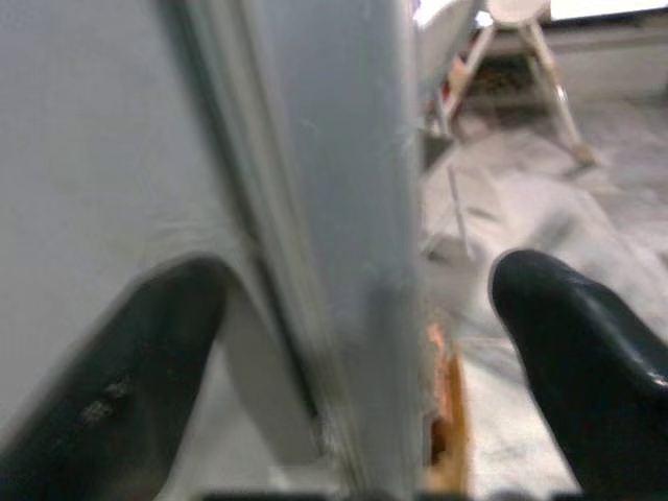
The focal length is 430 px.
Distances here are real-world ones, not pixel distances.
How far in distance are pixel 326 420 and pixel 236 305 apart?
0.210ft

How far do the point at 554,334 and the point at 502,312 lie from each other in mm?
21

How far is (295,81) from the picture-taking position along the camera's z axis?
0.076m

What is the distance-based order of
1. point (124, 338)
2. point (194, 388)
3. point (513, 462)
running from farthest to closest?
point (513, 462), point (194, 388), point (124, 338)

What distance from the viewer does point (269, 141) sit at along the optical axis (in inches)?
3.22

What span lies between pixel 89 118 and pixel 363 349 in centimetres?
9.1

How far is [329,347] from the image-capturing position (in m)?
0.123

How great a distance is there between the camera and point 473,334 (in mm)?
1002

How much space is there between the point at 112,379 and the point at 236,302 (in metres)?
0.046

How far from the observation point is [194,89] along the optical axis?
0.266ft

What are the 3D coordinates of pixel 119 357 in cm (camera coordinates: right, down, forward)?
(-3.2, 1.6, 6.3)

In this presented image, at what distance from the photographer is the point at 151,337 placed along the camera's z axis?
68 mm

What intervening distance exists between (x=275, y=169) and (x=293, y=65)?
20 millimetres

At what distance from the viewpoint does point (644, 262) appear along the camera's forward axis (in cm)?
107.1

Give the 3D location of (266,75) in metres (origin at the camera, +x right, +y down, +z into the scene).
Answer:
(-0.012, -0.031, 0.075)

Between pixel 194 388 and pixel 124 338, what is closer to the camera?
pixel 124 338

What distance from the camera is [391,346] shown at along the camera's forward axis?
0.131 m

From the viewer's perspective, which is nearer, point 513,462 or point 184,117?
point 184,117

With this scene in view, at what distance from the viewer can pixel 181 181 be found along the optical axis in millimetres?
88

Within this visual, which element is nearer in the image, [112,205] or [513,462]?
[112,205]

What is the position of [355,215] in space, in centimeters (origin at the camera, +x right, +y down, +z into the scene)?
(0.4, -0.8, 10.0)

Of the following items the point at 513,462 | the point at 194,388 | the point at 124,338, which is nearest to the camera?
the point at 124,338

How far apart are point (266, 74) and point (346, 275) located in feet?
0.179
